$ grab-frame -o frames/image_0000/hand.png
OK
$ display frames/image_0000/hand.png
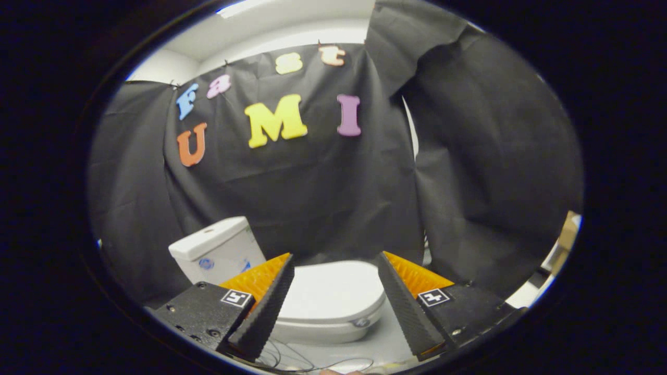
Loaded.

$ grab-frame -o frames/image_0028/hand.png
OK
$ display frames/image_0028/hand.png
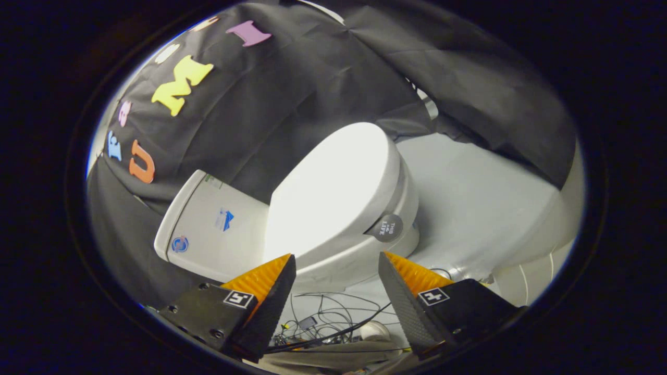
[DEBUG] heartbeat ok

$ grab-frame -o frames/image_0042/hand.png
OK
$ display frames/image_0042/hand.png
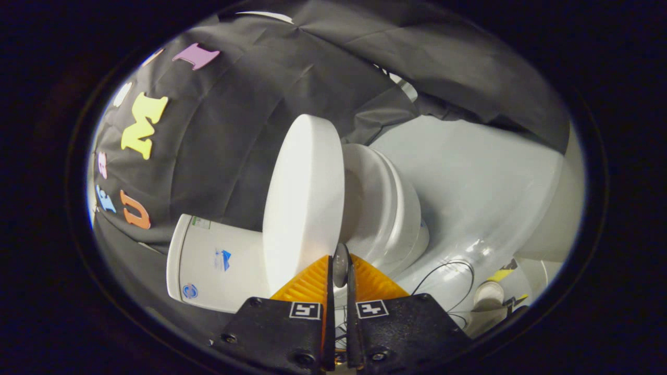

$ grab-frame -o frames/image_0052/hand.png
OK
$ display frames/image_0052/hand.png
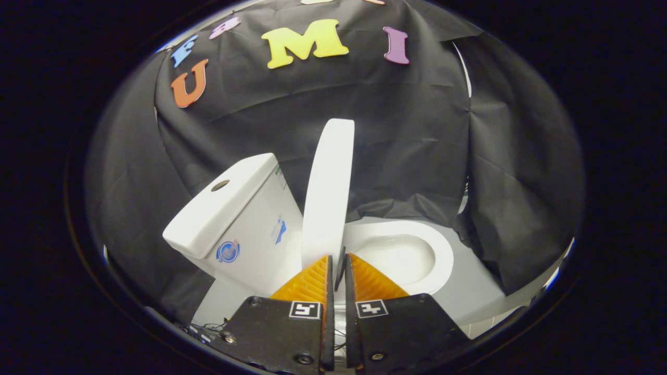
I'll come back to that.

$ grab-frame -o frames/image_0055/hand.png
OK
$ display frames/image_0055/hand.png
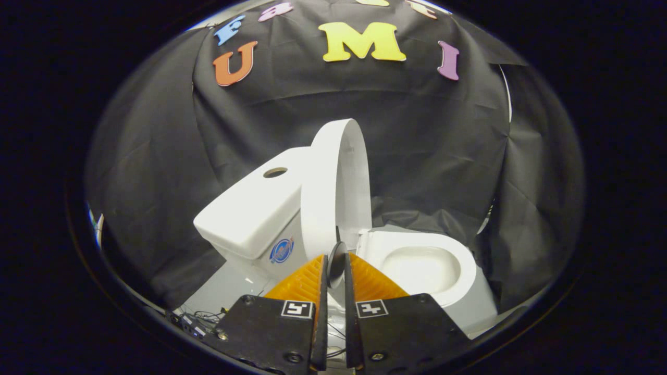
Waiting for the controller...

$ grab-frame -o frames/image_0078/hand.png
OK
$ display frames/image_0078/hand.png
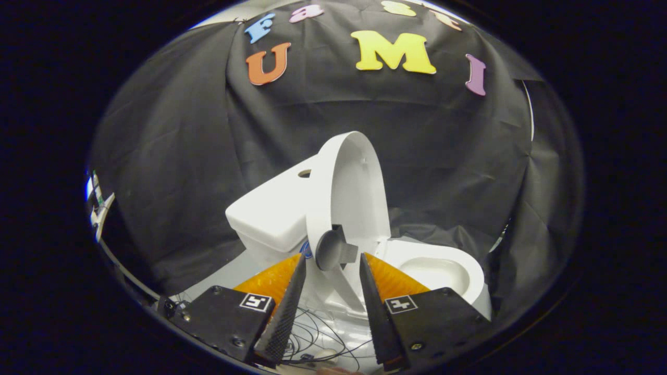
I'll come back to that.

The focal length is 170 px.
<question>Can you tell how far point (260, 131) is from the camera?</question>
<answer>around 0.940 meters</answer>
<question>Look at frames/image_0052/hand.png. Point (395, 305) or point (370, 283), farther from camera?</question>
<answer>point (370, 283)</answer>
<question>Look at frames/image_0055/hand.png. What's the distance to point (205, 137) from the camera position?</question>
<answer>around 0.849 meters</answer>
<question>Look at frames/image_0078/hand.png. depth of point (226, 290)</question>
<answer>around 0.064 meters</answer>
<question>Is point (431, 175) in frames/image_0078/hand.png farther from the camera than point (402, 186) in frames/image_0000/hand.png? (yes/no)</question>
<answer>no</answer>
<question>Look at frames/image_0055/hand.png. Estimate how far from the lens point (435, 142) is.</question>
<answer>around 0.699 meters</answer>
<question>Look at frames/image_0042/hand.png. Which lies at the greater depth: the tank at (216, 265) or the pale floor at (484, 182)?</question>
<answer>the pale floor</answer>
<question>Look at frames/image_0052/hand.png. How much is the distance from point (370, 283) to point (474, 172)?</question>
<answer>around 0.842 meters</answer>
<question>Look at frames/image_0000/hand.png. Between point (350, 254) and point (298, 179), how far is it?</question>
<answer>around 0.664 meters</answer>
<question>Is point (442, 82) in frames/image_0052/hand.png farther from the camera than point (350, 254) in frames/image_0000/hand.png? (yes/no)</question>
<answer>no</answer>
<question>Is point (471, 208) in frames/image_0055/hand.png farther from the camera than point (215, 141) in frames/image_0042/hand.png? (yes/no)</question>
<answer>yes</answer>
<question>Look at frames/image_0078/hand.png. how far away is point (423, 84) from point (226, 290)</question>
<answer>around 0.848 meters</answer>
